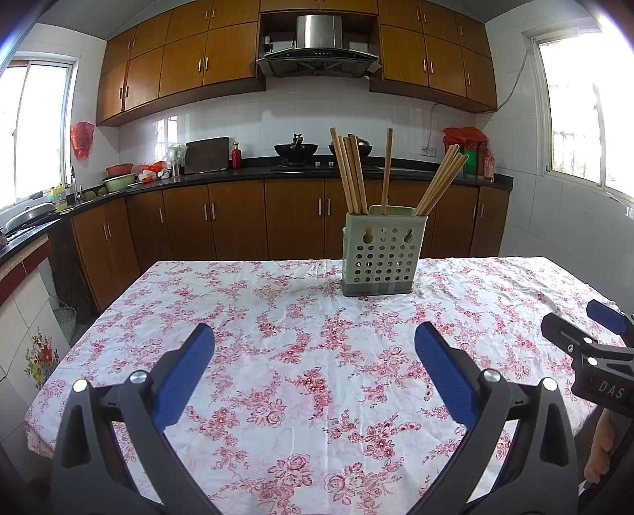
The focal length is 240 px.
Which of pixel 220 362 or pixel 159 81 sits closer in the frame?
pixel 220 362

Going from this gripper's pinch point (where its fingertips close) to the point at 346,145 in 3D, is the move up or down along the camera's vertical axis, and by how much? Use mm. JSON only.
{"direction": "up", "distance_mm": 176}

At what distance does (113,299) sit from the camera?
1324mm

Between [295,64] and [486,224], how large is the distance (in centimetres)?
195.5

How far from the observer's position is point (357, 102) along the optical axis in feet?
5.83

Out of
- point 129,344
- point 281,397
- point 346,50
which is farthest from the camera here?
point 346,50

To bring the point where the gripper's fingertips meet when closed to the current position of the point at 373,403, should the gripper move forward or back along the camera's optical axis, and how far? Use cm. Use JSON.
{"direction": "forward", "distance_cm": 8.8}

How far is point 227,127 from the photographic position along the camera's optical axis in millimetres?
1822

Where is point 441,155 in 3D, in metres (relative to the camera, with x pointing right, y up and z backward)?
(1.202, 0.989, -1.953)

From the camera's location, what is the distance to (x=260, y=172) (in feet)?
4.99

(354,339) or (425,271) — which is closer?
(354,339)

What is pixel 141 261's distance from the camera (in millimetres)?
1661

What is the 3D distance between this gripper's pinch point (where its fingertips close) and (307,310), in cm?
25.5

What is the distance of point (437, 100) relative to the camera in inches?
65.94

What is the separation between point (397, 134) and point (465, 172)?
2.285 ft

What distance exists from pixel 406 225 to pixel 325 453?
1.095 feet

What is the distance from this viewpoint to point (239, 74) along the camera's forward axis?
132.8 cm

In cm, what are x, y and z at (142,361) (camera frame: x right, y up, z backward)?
(-23.3, -13.9, -24.4)

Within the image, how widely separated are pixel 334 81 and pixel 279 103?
0.52 metres

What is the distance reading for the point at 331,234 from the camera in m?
1.63

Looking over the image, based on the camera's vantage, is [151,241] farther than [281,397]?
Yes

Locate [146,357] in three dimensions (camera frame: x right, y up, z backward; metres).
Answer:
(-0.231, -0.135, -0.253)

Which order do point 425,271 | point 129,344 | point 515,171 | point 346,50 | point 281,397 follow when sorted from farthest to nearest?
point 515,171 > point 346,50 > point 425,271 > point 129,344 > point 281,397

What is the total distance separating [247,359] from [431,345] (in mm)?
243

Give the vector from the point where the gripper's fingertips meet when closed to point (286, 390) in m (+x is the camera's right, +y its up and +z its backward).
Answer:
(-0.032, -0.109, -0.108)

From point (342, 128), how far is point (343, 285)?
1859 millimetres

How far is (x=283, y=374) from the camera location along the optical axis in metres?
0.26
